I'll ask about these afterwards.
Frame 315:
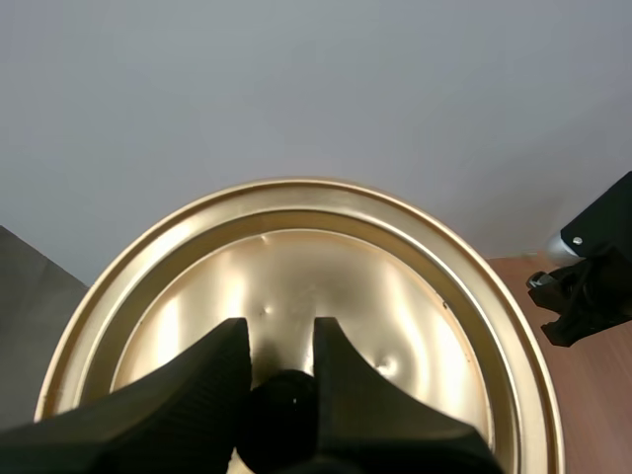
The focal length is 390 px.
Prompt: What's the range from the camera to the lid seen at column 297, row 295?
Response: I'd say 14.0cm.

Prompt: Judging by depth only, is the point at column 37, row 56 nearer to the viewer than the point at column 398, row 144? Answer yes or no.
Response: Yes.

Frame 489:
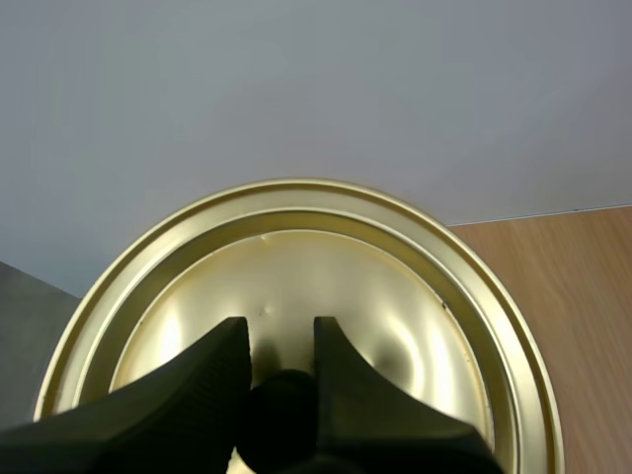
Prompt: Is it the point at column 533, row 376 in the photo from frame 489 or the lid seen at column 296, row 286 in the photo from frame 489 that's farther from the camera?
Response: Probably the lid seen at column 296, row 286 in the photo from frame 489.

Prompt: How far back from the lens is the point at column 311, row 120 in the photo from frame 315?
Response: 36.9cm or so.

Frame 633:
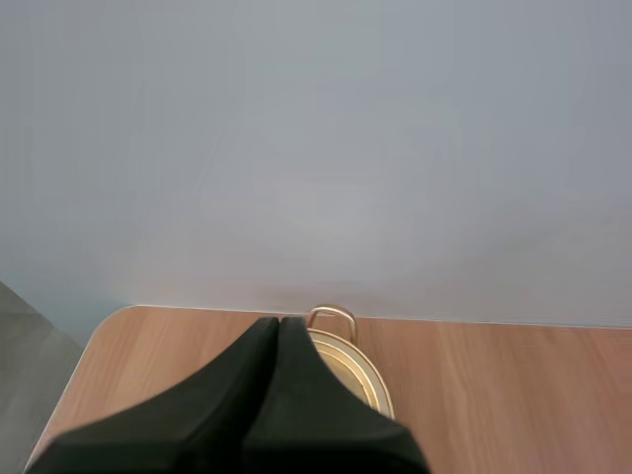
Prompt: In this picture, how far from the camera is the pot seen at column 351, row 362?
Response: 36.7cm.

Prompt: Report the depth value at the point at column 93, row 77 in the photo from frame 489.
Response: Somewhere near 22.1cm.

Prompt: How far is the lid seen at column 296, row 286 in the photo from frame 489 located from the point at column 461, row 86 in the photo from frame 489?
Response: ~17.0cm

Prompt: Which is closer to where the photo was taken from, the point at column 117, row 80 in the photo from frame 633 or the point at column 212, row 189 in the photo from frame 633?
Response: The point at column 117, row 80 in the photo from frame 633 is nearer the lens.

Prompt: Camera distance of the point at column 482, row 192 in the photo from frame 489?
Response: 33.0cm or so.

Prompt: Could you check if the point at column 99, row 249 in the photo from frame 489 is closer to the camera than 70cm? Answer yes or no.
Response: Yes.

